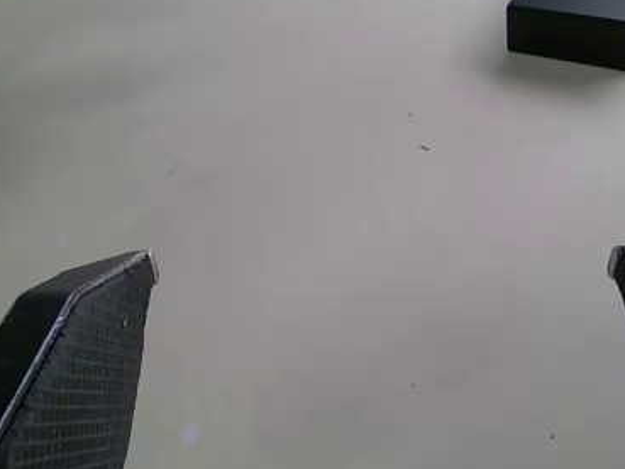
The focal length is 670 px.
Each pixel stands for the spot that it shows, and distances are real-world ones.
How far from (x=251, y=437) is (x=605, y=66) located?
0.547ft

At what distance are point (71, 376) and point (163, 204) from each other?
16.3 cm

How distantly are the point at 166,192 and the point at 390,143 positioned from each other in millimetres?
79

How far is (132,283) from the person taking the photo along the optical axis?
92 mm

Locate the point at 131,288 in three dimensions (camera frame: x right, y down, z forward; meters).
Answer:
(-0.024, 0.007, 0.091)

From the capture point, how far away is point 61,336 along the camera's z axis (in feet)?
0.23

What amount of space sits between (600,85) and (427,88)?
0.06 metres

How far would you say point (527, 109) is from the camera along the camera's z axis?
216mm

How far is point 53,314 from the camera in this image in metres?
0.07

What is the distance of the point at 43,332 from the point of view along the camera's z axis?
7.0 cm

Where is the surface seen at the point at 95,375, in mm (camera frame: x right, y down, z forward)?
(-25, 16, 77)

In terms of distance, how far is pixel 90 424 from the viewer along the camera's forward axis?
0.07m

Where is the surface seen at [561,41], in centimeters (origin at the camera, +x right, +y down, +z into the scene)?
(8.6, -6.7, 22.7)

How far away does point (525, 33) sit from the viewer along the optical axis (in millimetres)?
233

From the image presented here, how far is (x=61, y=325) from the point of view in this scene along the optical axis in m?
0.07

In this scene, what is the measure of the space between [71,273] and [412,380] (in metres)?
0.09

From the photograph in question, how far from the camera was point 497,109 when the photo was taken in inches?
8.67
